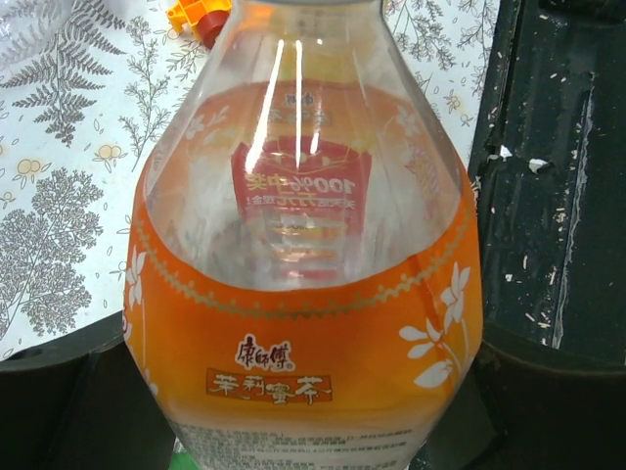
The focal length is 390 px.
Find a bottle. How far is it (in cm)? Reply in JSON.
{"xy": [303, 307], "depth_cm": 5.9}
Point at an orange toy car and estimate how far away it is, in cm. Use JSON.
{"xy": [205, 15], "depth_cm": 26.7}
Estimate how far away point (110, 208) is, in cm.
28.0
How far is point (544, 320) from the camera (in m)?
0.287
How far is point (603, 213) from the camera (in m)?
0.293
